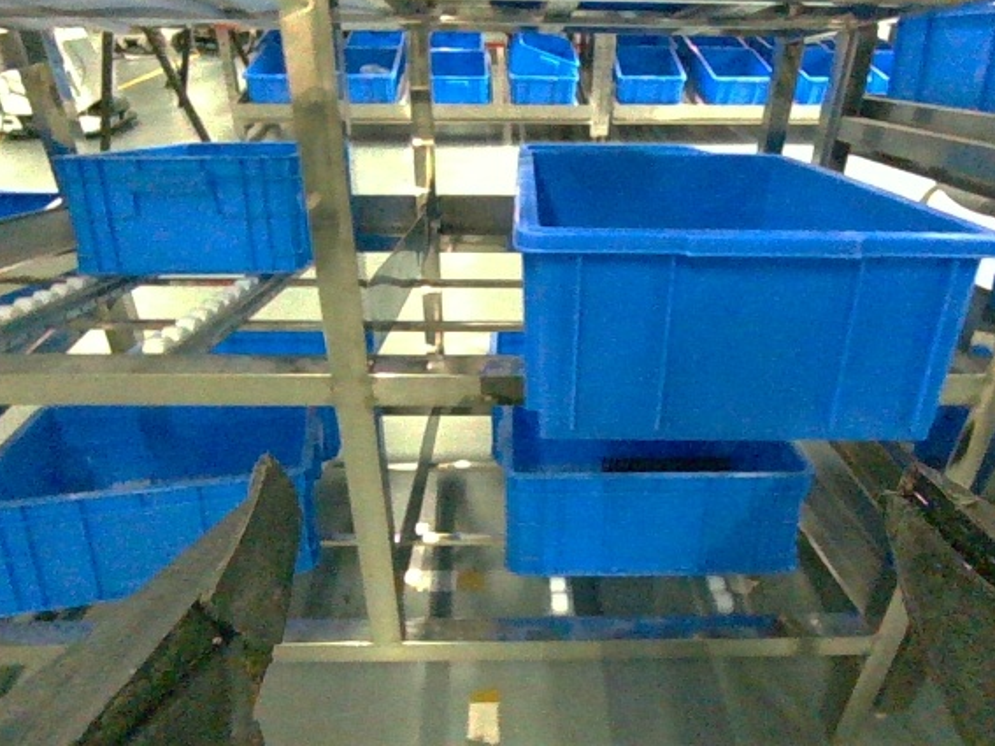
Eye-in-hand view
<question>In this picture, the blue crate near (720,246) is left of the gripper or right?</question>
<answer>Right.</answer>
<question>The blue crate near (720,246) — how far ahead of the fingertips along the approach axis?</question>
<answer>14.8 inches.</answer>
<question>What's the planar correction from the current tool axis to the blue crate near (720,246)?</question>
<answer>4.7 inches to the right and 4.8 inches down.</answer>
